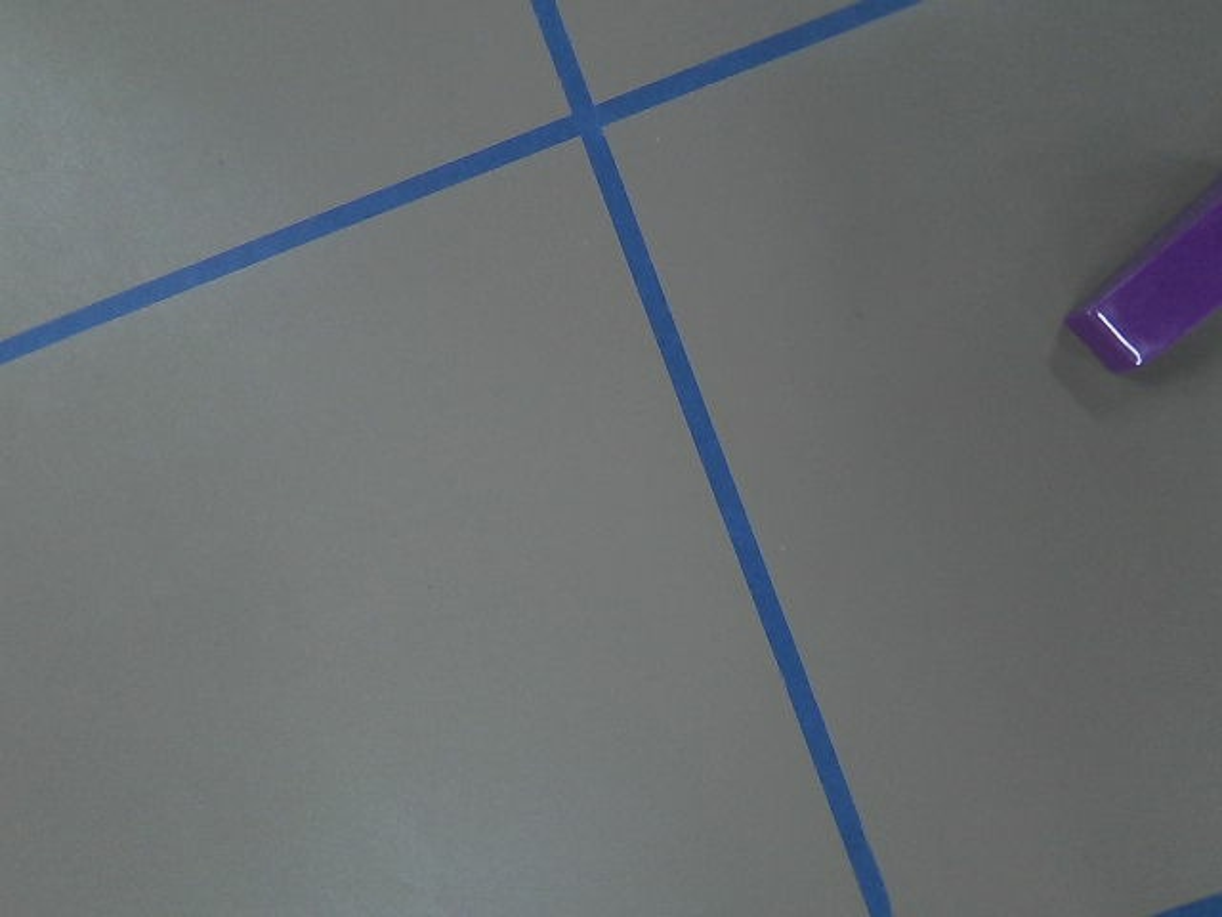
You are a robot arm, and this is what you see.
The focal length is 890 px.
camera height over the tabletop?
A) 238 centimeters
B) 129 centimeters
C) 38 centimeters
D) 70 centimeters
C) 38 centimeters
